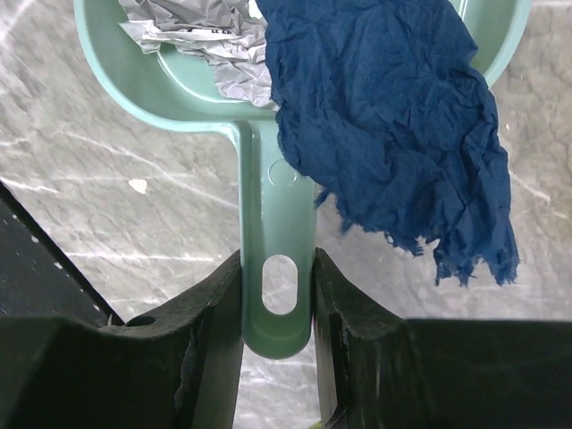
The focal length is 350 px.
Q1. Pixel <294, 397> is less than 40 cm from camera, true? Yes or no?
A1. yes

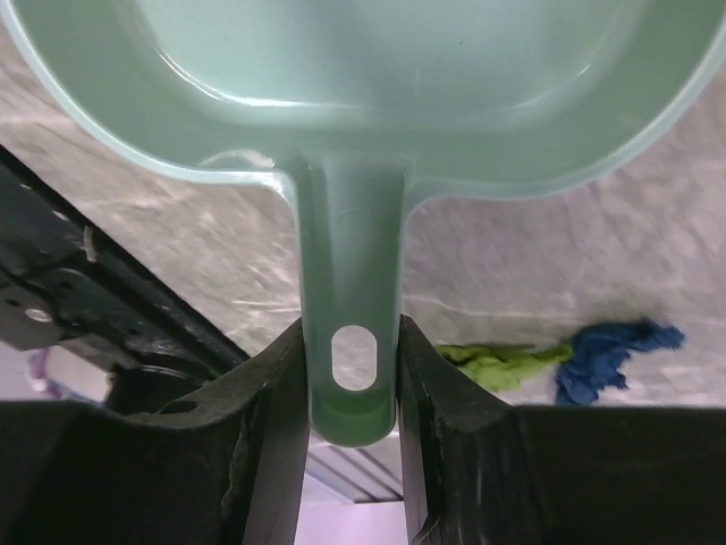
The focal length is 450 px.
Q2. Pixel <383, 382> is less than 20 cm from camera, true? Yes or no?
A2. yes

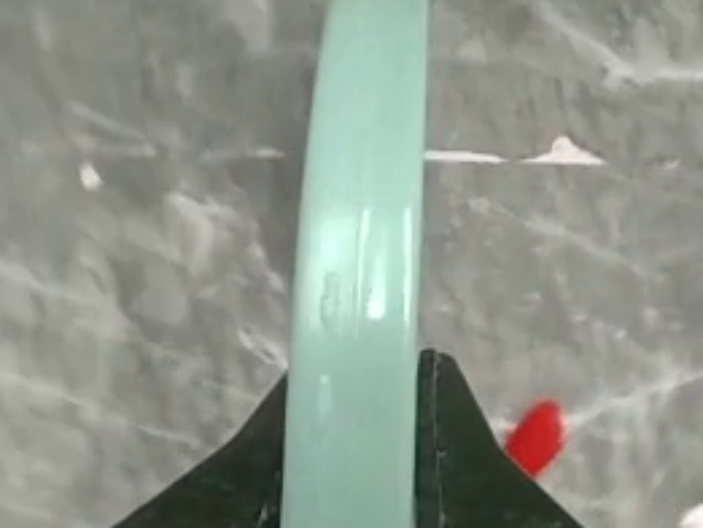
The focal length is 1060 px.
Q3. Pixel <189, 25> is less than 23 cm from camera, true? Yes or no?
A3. no

